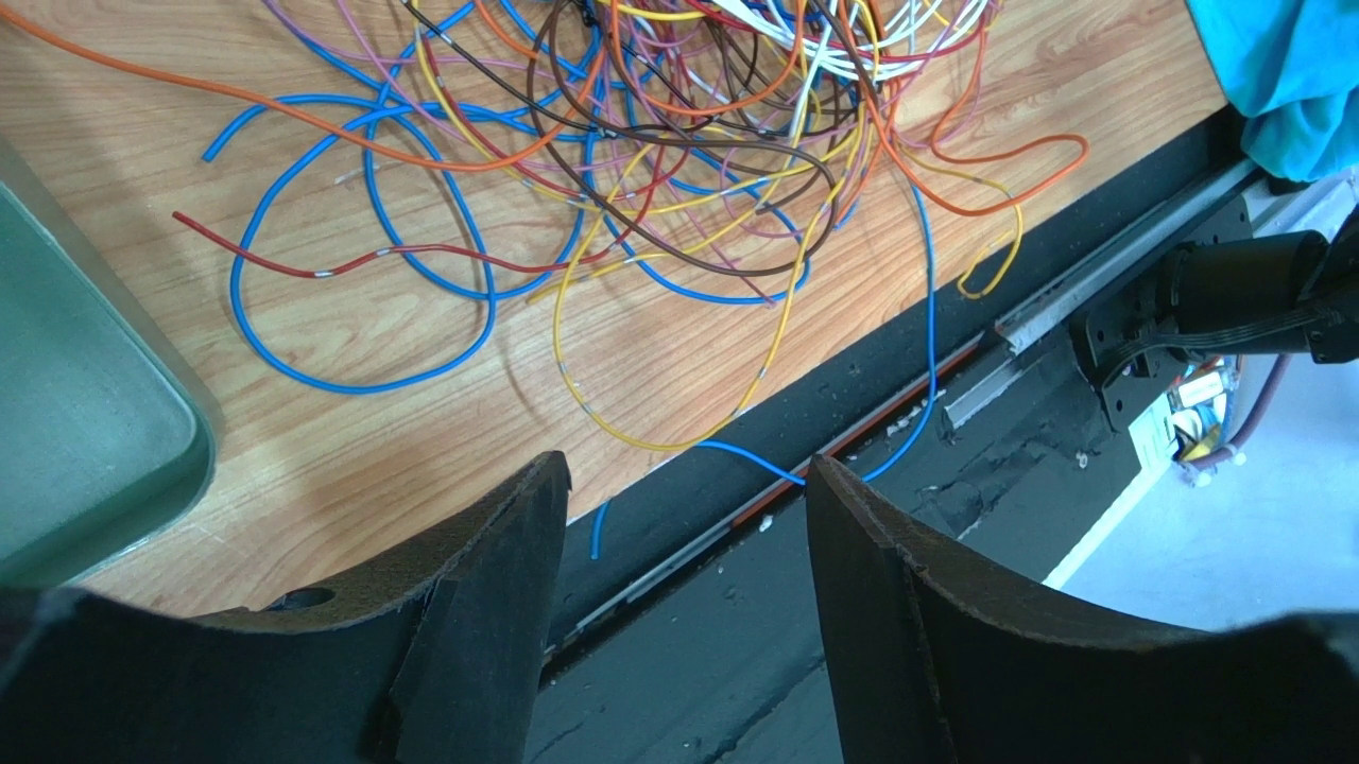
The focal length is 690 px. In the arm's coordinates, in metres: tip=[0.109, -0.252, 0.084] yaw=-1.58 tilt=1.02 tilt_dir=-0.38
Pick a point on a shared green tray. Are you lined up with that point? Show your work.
Shared green tray: pixel (106, 428)
Where the gripper would land, going straight down: (561, 457)
Error right in the picture ≈ -0.112 m
Error up in the picture ≈ 0.009 m
Picture right, in the arm's axes = (cos(yaw), sin(yaw)) = (cos(-1.58), sin(-1.58)) = (-0.009, -1.000)
Picture up, in the arm's axes = (-sin(yaw), cos(yaw)) = (1.000, -0.009)
Move = error right × picture right + error up × picture up = -0.112 × (-0.009, -1.000) + 0.009 × (1.000, -0.009) = (0.010, 0.112) m
New position = tip + move = (0.109, -0.252) + (0.010, 0.112) = (0.119, -0.140) m
Distance to move = √(0.010² + 0.112²) = 0.112 m
Lined up (within 0.02 m)? 0.112 ≥ 0.02, so no
